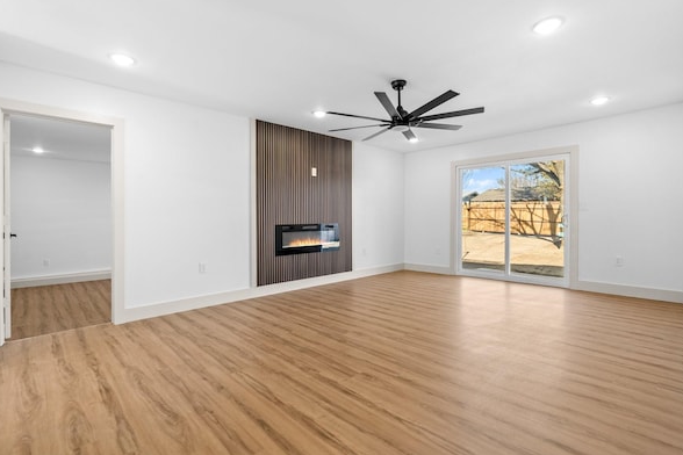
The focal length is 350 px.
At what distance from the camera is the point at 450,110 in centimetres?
467

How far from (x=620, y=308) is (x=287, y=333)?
4.06m

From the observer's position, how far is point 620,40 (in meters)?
2.88

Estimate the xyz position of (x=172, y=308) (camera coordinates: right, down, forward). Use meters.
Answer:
(-2.07, 0.98, 4.27)

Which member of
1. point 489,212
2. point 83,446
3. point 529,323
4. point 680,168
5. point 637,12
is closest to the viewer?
point 83,446

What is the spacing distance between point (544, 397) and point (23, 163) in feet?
27.3

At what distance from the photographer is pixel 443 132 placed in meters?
5.90

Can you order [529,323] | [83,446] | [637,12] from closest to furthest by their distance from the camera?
[83,446], [637,12], [529,323]

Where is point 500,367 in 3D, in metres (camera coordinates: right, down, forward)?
(1.18, 1.05, 2.65)

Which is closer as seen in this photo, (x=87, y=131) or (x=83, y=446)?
(x=83, y=446)

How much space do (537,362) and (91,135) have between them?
634cm

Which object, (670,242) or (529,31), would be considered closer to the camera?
(529,31)

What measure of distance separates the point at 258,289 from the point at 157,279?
142 cm

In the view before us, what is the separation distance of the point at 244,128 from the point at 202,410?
12.7 feet

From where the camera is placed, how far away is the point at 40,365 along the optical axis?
2.77 m

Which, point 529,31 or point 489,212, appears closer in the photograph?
point 529,31

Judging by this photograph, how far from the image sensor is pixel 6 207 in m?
3.39

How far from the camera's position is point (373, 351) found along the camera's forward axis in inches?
117

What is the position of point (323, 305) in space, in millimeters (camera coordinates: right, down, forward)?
(-238, 1020, 4584)

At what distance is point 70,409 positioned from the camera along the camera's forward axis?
6.93 ft

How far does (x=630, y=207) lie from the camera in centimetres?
497

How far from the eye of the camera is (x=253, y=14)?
249 centimetres

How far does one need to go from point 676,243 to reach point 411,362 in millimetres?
4364
